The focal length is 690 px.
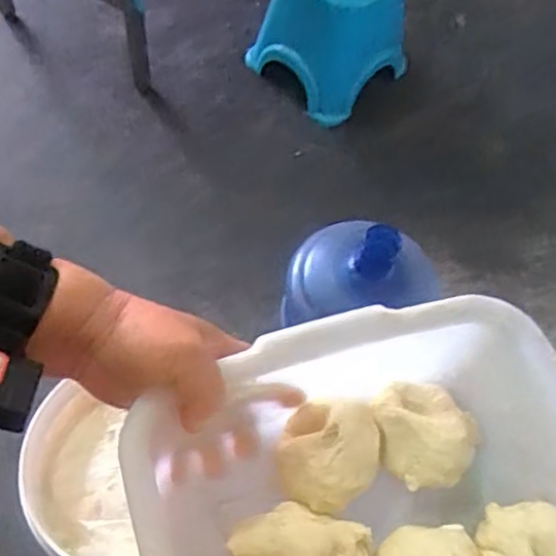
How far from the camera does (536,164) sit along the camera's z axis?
1.71 m

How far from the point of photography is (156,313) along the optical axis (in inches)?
14.78

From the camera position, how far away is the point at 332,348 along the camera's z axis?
1.329 ft

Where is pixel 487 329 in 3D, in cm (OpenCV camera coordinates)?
(13.3, 3.3, 44.6)

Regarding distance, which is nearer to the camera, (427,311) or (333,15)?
(427,311)

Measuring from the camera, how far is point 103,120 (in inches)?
67.55

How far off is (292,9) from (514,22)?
2.007 ft

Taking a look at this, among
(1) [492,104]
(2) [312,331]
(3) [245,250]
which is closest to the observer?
(2) [312,331]

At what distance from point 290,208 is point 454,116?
1.508 ft

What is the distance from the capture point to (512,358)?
0.44 metres

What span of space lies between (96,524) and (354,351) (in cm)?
62.6

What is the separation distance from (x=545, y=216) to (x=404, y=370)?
1282mm

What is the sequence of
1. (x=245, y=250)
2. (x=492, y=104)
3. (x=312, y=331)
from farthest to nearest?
(x=492, y=104), (x=245, y=250), (x=312, y=331)

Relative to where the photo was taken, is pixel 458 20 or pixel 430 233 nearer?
pixel 430 233

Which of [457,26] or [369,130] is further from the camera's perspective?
[457,26]

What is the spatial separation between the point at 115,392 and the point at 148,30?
153.2 cm

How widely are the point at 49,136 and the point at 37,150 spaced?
1.94 inches

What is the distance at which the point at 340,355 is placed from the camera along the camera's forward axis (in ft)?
1.35

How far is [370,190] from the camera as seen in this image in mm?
1609

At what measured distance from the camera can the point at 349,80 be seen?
1.66m

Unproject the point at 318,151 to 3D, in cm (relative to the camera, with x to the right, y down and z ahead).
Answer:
(9.2, -29.4, 166.0)

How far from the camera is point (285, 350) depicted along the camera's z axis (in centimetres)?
39.4

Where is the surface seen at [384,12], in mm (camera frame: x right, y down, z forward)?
(231, -576, 1580)
